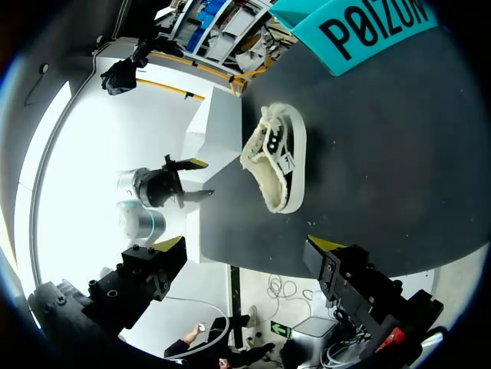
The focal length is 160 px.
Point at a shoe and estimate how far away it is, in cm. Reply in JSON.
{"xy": [273, 153], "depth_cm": 29.5}
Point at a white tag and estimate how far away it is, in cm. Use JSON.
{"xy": [285, 161], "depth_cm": 30.1}
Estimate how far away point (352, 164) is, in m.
0.235
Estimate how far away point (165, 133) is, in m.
1.606
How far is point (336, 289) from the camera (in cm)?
5.5
